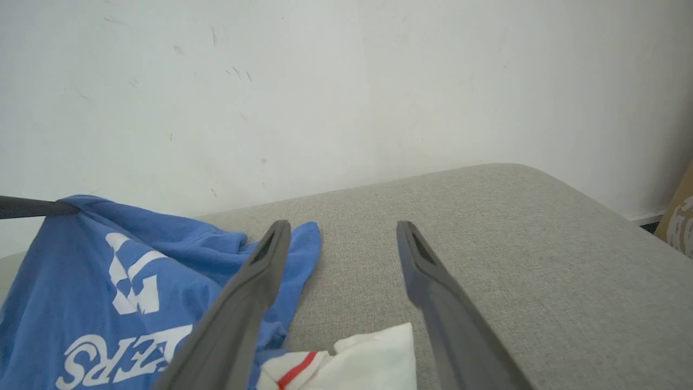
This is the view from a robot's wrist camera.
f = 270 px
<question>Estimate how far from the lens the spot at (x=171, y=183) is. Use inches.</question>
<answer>22.0</answer>
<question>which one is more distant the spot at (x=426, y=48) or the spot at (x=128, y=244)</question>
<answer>spot at (x=426, y=48)</answer>
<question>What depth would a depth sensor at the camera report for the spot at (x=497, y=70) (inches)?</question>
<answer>19.0</answer>
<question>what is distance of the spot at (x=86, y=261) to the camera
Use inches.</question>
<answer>10.9</answer>
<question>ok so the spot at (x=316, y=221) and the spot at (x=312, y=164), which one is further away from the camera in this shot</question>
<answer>spot at (x=312, y=164)</answer>
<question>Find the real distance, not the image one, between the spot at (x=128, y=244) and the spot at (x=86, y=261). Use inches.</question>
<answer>2.0</answer>
